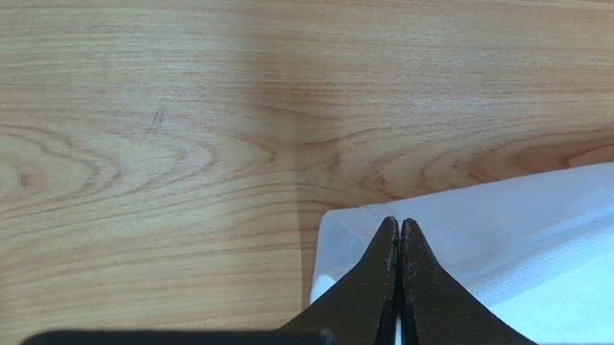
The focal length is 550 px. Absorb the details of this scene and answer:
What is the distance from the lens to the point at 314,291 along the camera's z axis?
0.205 meters

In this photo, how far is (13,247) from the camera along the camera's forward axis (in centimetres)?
19.1

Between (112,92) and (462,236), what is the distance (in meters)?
0.128

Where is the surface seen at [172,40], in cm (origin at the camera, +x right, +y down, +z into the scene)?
(-3.8, -3.9, 17.0)

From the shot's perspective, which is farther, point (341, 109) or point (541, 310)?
point (541, 310)

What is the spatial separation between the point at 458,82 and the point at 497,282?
85mm

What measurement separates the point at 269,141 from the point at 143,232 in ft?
0.168

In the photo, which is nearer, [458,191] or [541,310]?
[458,191]

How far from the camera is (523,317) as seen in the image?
8.58 inches

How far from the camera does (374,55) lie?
174 millimetres

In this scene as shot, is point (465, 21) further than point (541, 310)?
No

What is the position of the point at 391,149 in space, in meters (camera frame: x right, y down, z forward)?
(0.029, -0.008, 0.186)

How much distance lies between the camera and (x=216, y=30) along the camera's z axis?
169mm

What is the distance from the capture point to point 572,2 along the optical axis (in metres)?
0.171

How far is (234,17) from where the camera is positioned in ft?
0.552

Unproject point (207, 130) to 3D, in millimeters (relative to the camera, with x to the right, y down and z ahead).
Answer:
(-30, -13, 180)

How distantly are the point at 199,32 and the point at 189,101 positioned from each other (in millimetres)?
21

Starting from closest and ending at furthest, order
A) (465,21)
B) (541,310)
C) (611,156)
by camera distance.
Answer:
1. (465,21)
2. (611,156)
3. (541,310)

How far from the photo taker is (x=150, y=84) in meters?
0.174

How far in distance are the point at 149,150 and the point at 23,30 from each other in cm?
4.7

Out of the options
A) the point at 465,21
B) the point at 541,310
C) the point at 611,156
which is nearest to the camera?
the point at 465,21

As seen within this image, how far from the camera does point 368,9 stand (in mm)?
169

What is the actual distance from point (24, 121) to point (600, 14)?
7.30 inches
